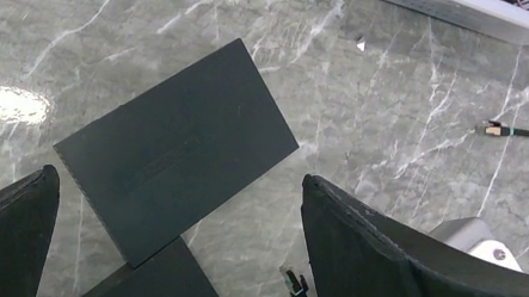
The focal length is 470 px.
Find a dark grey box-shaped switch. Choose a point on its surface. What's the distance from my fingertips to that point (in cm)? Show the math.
Where the fingertips would meet: at (179, 182), depth ≈ 14.9 cm
Dark grey box-shaped switch: at (155, 165), depth ≈ 32.8 cm
Ahead = object depth - fingertip depth = 32.8 - 14.9 = 17.9 cm
Right of the fingertips ≈ -2.3 cm
Down from the fingertips ≈ 0.9 cm
Distance = √(ahead² + right² + down²) = √(17.9² + (-2.3)² + 0.9²) = 18.1 cm
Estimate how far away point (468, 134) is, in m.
0.48
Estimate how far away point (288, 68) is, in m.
0.40
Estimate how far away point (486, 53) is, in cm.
49.7
